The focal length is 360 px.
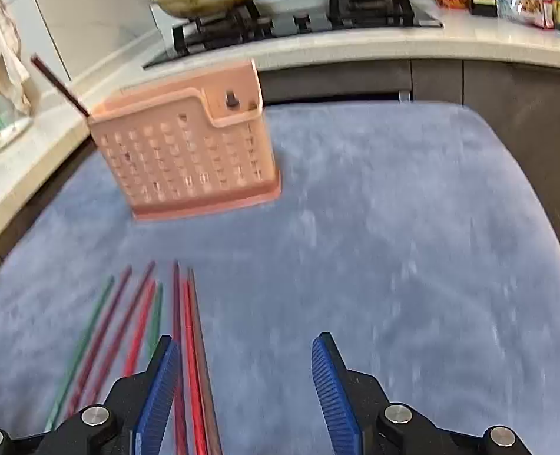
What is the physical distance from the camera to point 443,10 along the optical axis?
2.838 ft

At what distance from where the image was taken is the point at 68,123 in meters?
0.674

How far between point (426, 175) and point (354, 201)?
97mm

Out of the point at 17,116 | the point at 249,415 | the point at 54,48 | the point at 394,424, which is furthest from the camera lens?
the point at 17,116

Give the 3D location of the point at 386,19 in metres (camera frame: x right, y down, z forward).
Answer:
(0.275, -0.520, 0.778)

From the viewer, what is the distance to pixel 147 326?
30.5 centimetres

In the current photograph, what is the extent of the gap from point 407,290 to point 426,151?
22.2 cm

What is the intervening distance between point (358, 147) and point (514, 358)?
1.051 feet

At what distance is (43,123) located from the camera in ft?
2.481

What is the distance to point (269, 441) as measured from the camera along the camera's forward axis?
0.216 m

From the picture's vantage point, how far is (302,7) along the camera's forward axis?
1.085 m

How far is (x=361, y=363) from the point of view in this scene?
0.817ft

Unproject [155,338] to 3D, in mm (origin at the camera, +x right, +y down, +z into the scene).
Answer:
(-107, 96, 292)

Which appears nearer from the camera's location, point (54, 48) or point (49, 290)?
point (49, 290)

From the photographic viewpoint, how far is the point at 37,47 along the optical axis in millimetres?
719

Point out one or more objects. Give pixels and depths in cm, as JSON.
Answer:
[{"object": "holder", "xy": [189, 148], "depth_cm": 36.0}, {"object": "chopsticks", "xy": [196, 389], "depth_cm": 25.0}]
